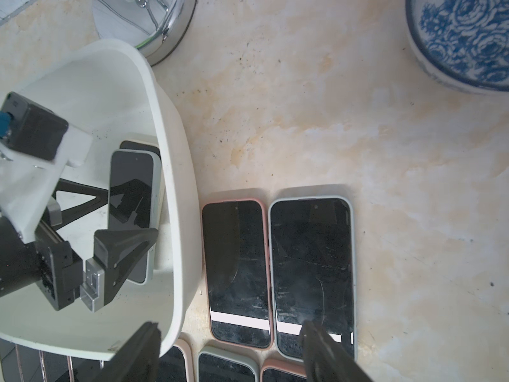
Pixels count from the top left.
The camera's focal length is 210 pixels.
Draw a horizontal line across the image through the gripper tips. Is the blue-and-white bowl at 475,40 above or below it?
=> above
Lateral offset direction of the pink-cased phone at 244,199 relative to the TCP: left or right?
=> right
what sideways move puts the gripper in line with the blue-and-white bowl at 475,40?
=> right 0.171 m
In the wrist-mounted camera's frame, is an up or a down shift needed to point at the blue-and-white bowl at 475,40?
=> up
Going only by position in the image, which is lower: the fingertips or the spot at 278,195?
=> the fingertips
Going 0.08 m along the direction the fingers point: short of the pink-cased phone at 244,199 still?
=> yes
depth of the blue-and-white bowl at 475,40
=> 0.152 m
